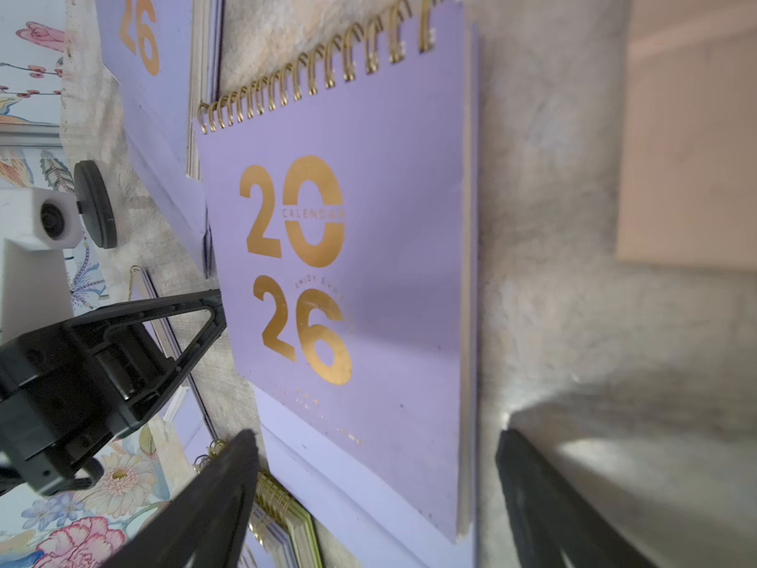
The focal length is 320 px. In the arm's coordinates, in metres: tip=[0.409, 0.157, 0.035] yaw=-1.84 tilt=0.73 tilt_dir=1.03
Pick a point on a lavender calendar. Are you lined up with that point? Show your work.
Lavender calendar: pixel (339, 180)
Where the gripper would land, going straight down: (407, 430)
Gap right in the picture ≈ -0.030 m
Gap up in the picture ≈ 0.073 m
Picture right, in the arm's axes = (cos(yaw), sin(yaw)) = (cos(-1.84), sin(-1.84)) = (-0.266, -0.964)
Picture up, in the arm's axes = (-sin(yaw), cos(yaw)) = (0.964, -0.266)
Move = gap right × picture right + gap up × picture up = -0.030 × (-0.266, -0.964) + 0.073 × (0.964, -0.266) = (0.078, 0.010) m
New position = tip + move = (0.409, 0.157) + (0.078, 0.010) = (0.487, 0.167) m
Distance to move = √(0.078² + 0.010²) = 0.079 m
Lined up (within 0.02 m)? 0.079 ≥ 0.02, so no
